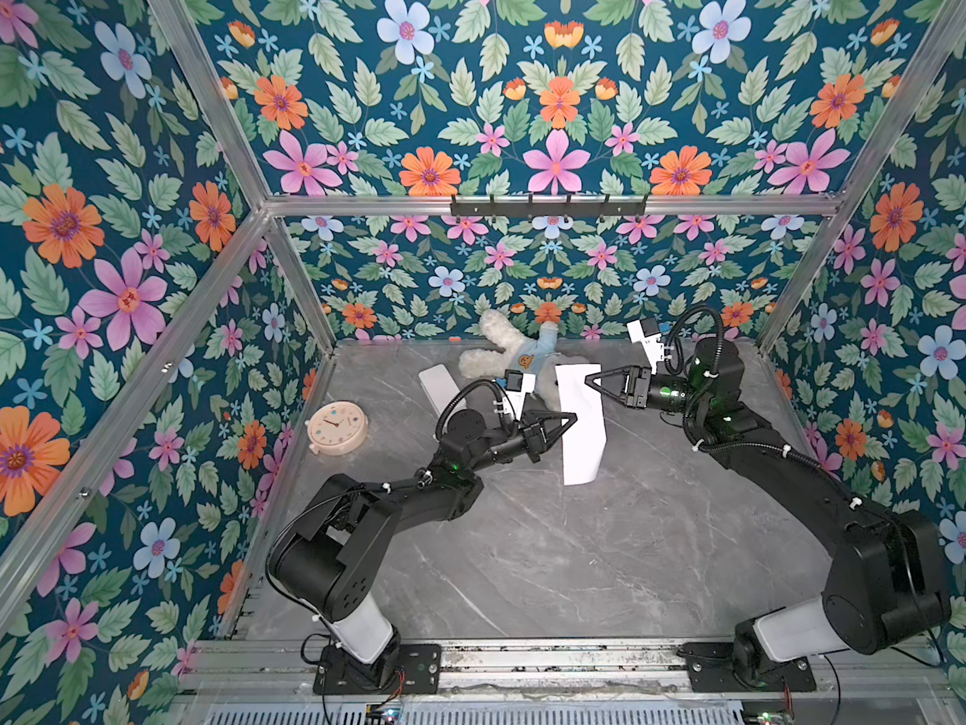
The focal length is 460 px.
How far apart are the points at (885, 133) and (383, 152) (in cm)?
92.1
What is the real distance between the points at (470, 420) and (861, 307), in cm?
83.0
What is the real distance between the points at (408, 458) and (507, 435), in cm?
36.4
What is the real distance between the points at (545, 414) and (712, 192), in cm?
59.9
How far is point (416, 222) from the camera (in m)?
0.994
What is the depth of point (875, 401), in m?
0.892
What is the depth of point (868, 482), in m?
0.915
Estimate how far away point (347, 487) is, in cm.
50.7
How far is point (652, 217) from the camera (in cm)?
99.3
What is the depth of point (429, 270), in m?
1.090
